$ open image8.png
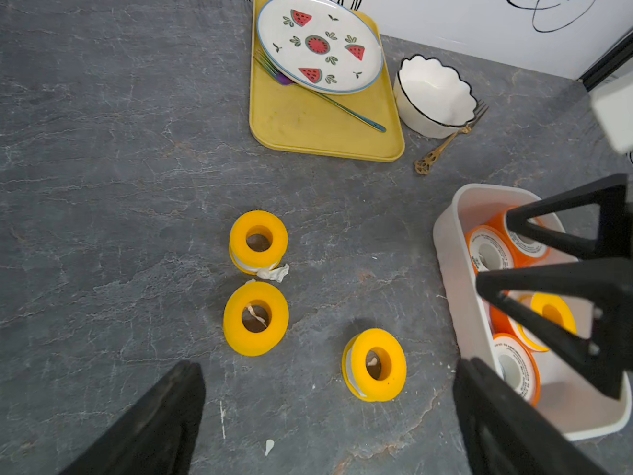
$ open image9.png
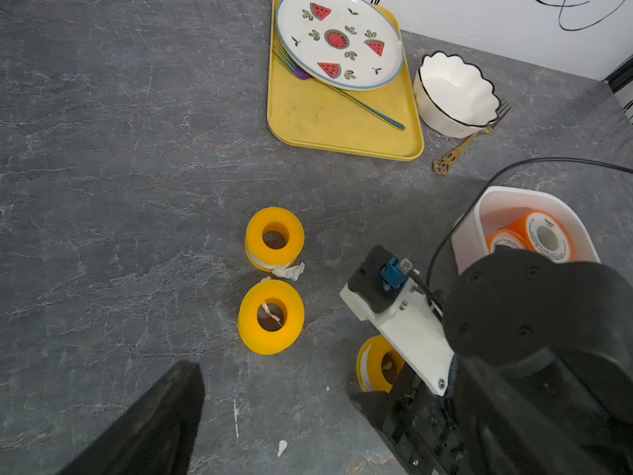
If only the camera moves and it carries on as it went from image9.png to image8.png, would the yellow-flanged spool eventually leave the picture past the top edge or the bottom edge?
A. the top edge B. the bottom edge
B.
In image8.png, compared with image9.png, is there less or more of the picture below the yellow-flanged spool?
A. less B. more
A.
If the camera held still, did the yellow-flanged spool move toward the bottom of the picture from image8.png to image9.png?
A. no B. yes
A.
